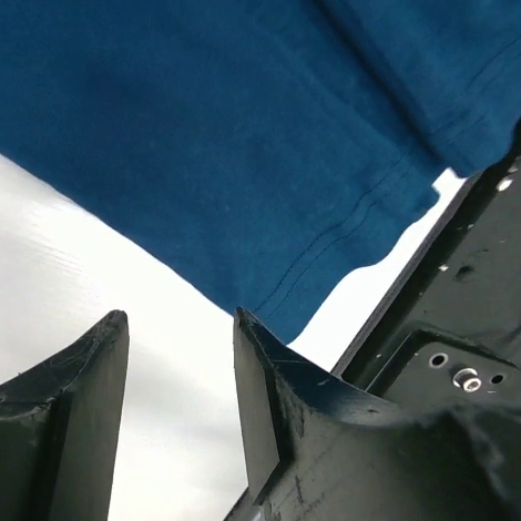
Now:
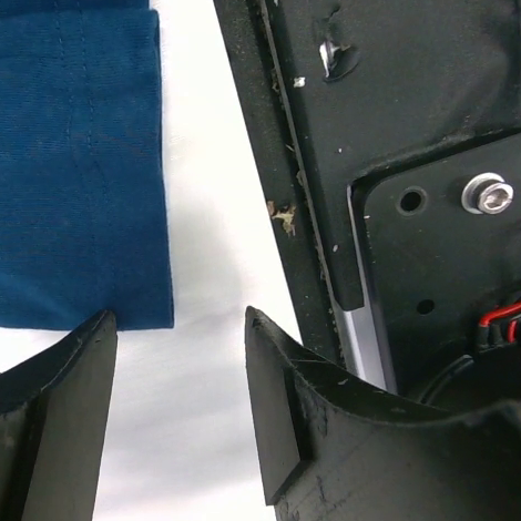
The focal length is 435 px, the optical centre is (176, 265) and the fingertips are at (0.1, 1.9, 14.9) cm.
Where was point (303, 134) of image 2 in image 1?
[420, 291]
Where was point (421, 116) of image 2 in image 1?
[468, 321]
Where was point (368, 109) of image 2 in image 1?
[454, 302]
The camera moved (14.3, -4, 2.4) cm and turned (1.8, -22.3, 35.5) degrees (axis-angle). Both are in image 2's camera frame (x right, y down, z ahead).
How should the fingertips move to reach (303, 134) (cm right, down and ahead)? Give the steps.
Match in image 1: (420, 291)
Lens distortion: small
Corrected for the turn = (420, 291) rotated by (-1.8, 22.3, -35.5) degrees = (666, 50)
Parallax in x = 666 − 303 = 363 px
Pixels from centre = 666 − 176 = 490 px
Depth = (focal length × move right − pixels from centre × move ahead) / parallax = (435 × 14.3 − 490 × 2.4) / 363 = (6220.5 − 1176) / 363 = 5044.5 / 363 = 13.9 cm
Right of the camera = (x − centre x) × depth / focal length = (303 − 176) × 13.9 / 435 = 4.1 cm
Down from the camera = (y − centre y) × depth / focal length = (134 − 265) × 13.9 / 435 = -4.2 cm
From the fingertips = (right, down, depth) − fingertips = (4.1, -4.2, 13.9) − (0.1, 1.9, 14.9) = (4.0, -6.1, -1.0) cm
Between the fingers? no
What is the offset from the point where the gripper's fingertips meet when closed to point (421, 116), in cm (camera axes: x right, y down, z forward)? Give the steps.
Match in image 1: (468, 321)
Lens distortion: small
Corrected for the turn = (468, 321) rotated by (-1.8, 22.3, -35.5) degrees = (778, 30)
Parallax in x = 778 − 421 = 357 px
Pixels from centre = 778 − 176 = 602 px
Depth = (focal length × move right − pixels from centre × move ahead) / parallax = (435 × 14.3 − 602 × 2.4) / 357 = (6220.5 − 1444.8) / 357 = 4775.7 / 357 = 13.4 cm
Right of the camera ≈ 7.7 cm
Down from the camera ≈ -4.6 cm
From the fingertips = (right, down, depth) − fingertips = (7.7, -4.6, 13.4) − (0.1, 1.9, 14.9) = (7.6, -6.5, -1.5) cm
Between the fingers? no
